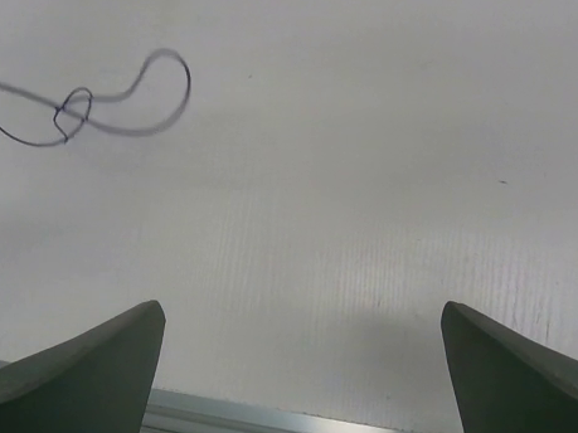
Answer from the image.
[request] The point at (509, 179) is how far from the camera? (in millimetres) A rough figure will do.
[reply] The camera is separated from the point at (509, 179) by 341 millimeters.
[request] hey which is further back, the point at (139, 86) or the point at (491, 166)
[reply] Out of the point at (139, 86) and the point at (491, 166), the one further from the camera is the point at (139, 86).
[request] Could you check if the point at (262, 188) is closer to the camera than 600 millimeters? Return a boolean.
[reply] True
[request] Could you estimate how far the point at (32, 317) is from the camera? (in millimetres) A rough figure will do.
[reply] Looking through the camera, the point at (32, 317) is about 432 millimeters away.
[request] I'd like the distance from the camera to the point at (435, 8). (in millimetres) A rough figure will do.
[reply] The point at (435, 8) lies at roughly 376 millimeters from the camera.
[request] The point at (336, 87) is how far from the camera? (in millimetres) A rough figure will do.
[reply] The z-distance from the camera to the point at (336, 87) is 387 millimeters.
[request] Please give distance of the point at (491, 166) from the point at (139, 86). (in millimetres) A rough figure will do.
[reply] The direct distance between the point at (491, 166) and the point at (139, 86) works out to 298 millimeters.
